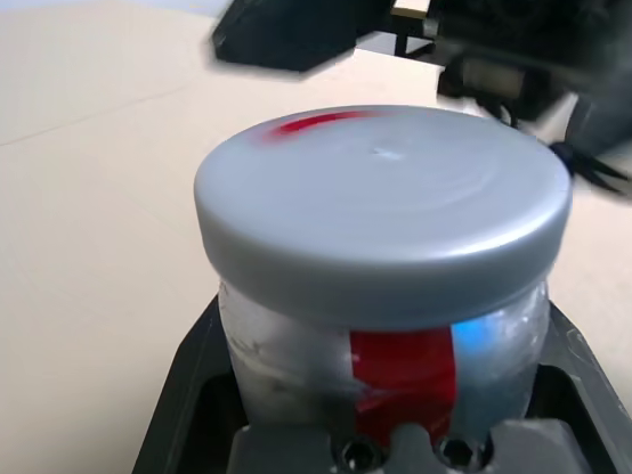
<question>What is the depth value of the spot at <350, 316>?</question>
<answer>Maybe 65 mm.</answer>
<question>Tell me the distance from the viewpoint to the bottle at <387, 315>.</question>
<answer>Somewhere near 64 mm.</answer>
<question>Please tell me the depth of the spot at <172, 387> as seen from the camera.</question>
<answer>Roughly 81 mm.</answer>
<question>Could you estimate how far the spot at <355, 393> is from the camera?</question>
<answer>The camera is 71 mm from the spot at <355, 393>.</answer>
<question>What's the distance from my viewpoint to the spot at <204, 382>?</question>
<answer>Roughly 81 mm from the viewpoint.</answer>
